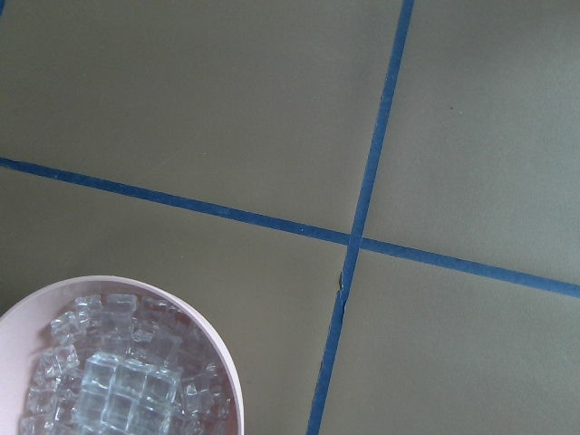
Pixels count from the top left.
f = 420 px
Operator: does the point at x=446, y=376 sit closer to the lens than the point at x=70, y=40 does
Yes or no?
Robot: yes
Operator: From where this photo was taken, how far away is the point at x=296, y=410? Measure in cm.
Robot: 35.8 cm or so.
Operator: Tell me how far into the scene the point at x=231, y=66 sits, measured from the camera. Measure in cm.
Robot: Looks like 39.7 cm.
